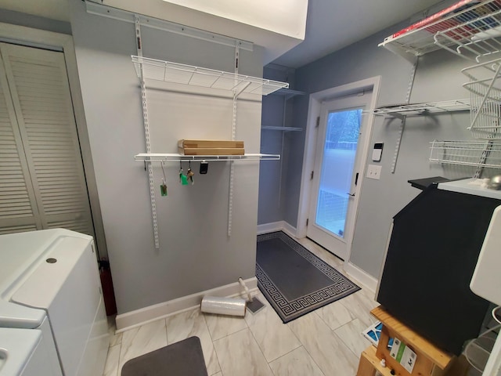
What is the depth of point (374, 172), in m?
2.010
